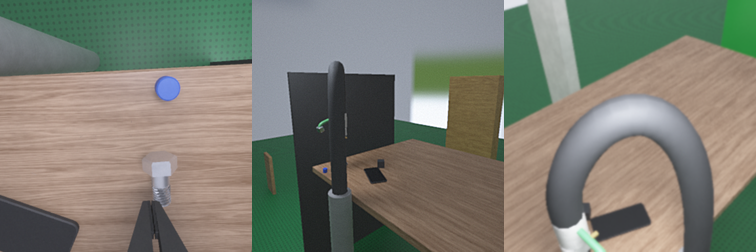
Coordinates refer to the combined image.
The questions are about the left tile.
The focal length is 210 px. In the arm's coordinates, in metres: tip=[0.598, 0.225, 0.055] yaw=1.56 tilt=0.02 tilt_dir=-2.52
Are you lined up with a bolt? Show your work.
Bolt: pixel (160, 170)
Going straight down, the gripper lands at: (146, 166)
Offset right in the picture ≈ 0.011 m
Offset up in the picture ≈ 0.011 m
Picture right, in the arm's axes = (cos(yaw), sin(yaw)) = (cos(1.56), sin(1.56)) = (0.011, 1.000)
Picture up, in the arm's axes = (-sin(yaw), cos(yaw)) = (-1.000, 0.011)
Move = offset right × picture right + offset up × picture up = 0.011 × (0.011, 1.000) + 0.011 × (-1.000, 0.011) = (-0.011, 0.011) m
Goal = tip + move = (0.598, 0.225) + (-0.011, 0.011) = (0.587, 0.236) m
Length of the move = √((-0.011)² + 0.011²) = 0.016 m
Lined up (within 0.02 m)? 0.016 < 0.02, so yes
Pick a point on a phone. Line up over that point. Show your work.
Phone: pixel (7, 224)
Going straight down, the gripper lands at: (146, 166)
Offset right in the picture ≈ -0.166 m
Offset up in the picture ≈ -0.077 m
Picture right, in the arm's axes = (cos(yaw), sin(yaw)) = (cos(1.56), sin(1.56)) = (0.011, 1.000)
Picture up, in the arm's axes = (-sin(yaw), cos(yaw)) = (-1.000, 0.011)
Move = offset right × picture right + offset up × picture up = -0.166 × (0.011, 1.000) + (-0.077) × (-1.000, 0.011) = (0.075, -0.167) m
Goal = tip + move = (0.598, 0.225) + (0.075, -0.167) = (0.673, 0.058) m
Length of the move = √(0.075² + (-0.167)²) = 0.183 m
Lined up before moving (within 0.02 m)? 0.183 ≥ 0.02, so no
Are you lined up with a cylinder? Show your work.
Cylinder: pixel (167, 88)
Going straight down, the gripper lands at: (146, 166)
Offset right in the picture ≈ 0.015 m
Offset up in the picture ≈ 0.088 m
Picture right, in the arm's axes = (cos(yaw), sin(yaw)) = (cos(1.56), sin(1.56)) = (0.011, 1.000)
Picture up, in the arm's axes = (-sin(yaw), cos(yaw)) = (-1.000, 0.011)
Move = offset right × picture right + offset up × picture up = 0.015 × (0.011, 1.000) + 0.088 × (-1.000, 0.011) = (-0.088, 0.016) m
Goal = tip + move = (0.598, 0.225) + (-0.088, 0.016) = (0.510, 0.241) m
Length of the move = √((-0.088)² + 0.016²) = 0.089 m
Lined up (within 0.02 m)? 0.089 ≥ 0.02, so no
